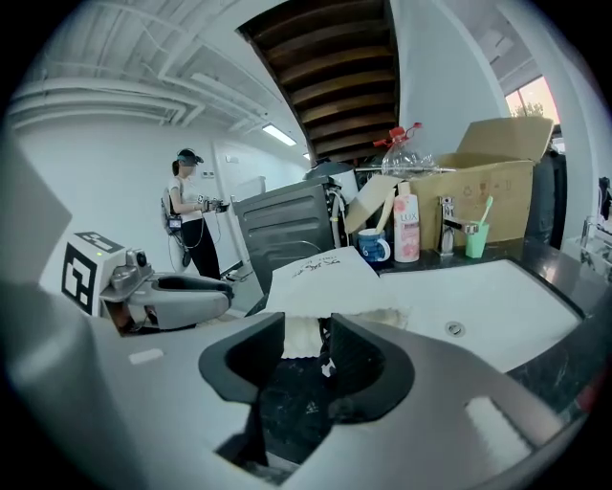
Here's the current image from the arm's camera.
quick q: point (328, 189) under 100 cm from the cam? yes
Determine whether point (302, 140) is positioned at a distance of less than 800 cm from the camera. yes
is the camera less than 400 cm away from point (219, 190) yes
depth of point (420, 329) Maybe 17 cm.
